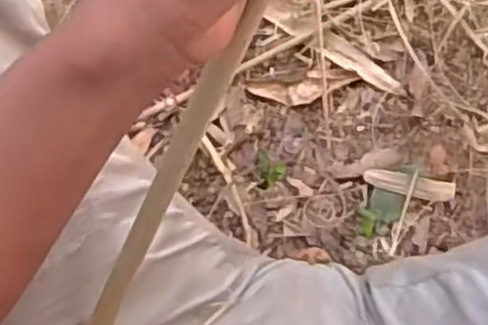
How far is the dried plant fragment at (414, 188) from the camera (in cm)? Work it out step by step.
Edge pixels: (362, 174), (455, 195)
Real span ≈ 8.8 cm
Apparent span = √((455 − 362)² + (195 − 174)²) = 95 px
Focal length ≈ 710 px
Distance = focal length × real span ÷ apparent span = 710 × 8.8 ÷ 95 = 65.8 cm
